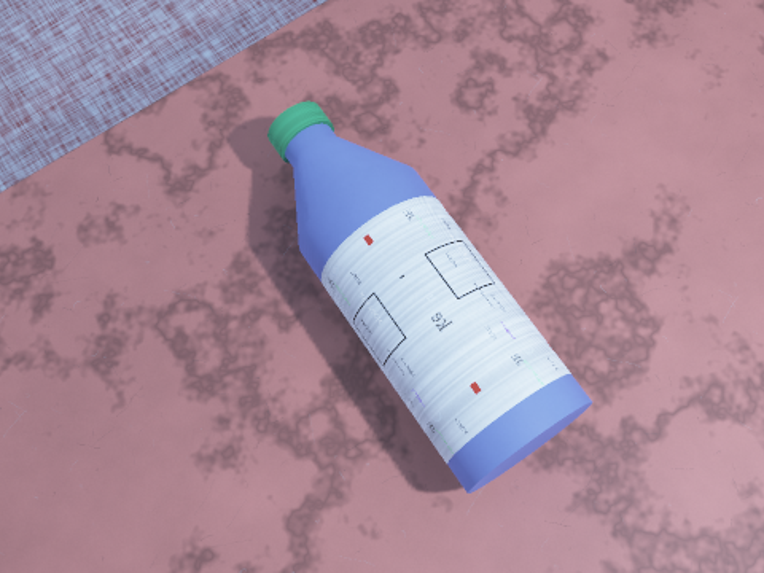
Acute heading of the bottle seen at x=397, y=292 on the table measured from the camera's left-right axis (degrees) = 56 degrees
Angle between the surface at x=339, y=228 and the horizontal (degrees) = 29 degrees
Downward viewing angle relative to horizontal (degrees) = 70 degrees
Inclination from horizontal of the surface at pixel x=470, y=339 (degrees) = 1 degree
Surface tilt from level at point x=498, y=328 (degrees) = 25 degrees
